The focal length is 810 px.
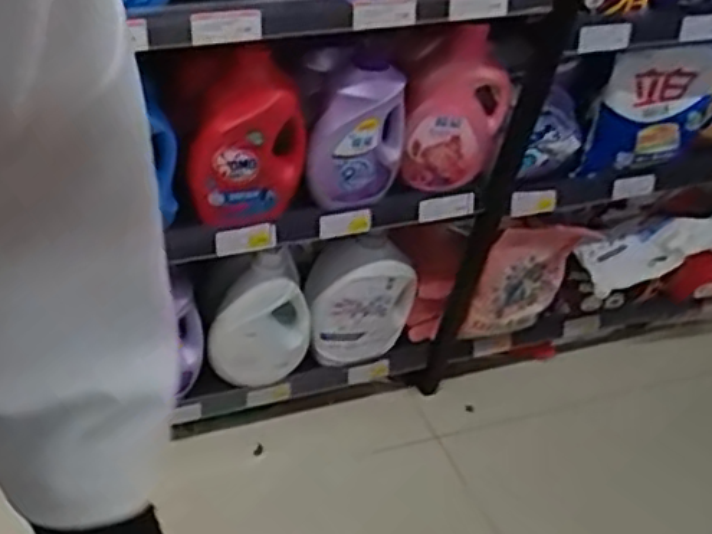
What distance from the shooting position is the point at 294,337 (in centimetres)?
155.1

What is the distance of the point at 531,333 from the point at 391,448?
39.4 cm

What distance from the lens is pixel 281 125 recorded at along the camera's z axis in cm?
124.8

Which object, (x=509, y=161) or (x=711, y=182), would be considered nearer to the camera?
(x=509, y=161)

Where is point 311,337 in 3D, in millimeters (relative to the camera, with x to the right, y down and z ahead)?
(-90, 134, 1559)

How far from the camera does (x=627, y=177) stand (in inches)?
64.22

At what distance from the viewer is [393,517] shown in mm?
1843

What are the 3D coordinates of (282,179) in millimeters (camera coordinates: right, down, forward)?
(-121, -141, 1302)

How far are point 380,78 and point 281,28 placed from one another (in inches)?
10.26

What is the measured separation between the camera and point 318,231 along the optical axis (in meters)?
1.356

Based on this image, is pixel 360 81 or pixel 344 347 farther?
pixel 344 347

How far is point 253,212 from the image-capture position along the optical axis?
1304 mm

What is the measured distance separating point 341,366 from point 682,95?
78.6 cm

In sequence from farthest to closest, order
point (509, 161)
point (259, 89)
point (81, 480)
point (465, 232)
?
point (465, 232), point (509, 161), point (259, 89), point (81, 480)

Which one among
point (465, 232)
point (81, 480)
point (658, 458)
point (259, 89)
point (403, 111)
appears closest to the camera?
point (81, 480)

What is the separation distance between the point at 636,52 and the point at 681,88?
15.4 cm

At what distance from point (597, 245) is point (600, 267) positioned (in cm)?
5.2

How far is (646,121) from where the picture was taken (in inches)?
61.54

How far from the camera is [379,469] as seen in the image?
1865mm

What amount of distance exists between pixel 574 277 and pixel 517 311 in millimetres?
164

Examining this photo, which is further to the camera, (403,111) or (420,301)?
(420,301)

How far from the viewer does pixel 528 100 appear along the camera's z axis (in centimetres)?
143.5

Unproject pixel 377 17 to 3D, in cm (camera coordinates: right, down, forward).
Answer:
(2.4, -34.4, 114.8)
